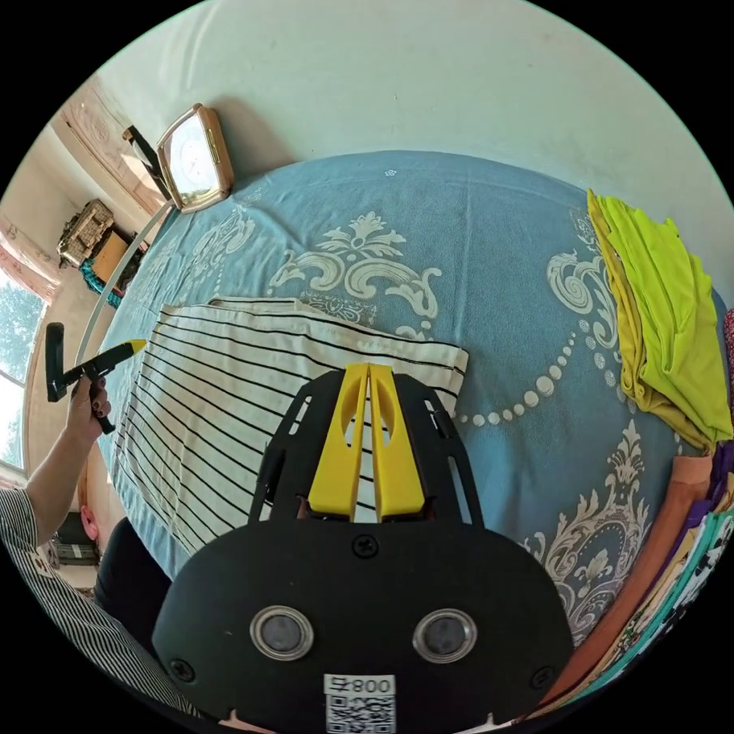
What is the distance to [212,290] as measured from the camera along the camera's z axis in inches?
18.87

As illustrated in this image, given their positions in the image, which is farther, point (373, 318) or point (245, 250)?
point (245, 250)

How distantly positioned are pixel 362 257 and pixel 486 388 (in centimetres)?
30.3

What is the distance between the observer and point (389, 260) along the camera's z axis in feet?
1.208

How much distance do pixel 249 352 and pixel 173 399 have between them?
0.242 m

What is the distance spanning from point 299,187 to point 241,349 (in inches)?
21.42

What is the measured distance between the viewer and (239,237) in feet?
1.748

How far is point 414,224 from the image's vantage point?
0.383m

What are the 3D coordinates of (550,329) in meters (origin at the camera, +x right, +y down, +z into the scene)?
(0.270, -0.057, 0.265)

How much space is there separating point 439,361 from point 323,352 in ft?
0.538

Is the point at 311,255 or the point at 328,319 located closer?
the point at 328,319

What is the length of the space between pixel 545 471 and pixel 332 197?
2.259ft

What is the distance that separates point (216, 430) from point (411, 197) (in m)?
0.603

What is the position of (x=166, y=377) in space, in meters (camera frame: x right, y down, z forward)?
(-0.475, 0.021, 0.407)

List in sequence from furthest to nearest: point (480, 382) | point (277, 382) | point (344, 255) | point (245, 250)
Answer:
point (245, 250) > point (344, 255) > point (277, 382) > point (480, 382)

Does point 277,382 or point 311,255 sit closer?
point 277,382

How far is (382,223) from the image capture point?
1.320ft

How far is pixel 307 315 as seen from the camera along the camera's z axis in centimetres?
35.6

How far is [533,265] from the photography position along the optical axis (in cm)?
30.2

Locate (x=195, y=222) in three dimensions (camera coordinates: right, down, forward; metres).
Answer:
(-0.773, -0.655, 0.716)

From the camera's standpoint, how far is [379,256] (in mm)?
375

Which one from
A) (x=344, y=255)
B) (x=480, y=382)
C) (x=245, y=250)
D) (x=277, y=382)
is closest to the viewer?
(x=480, y=382)

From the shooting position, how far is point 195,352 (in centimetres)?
40.0
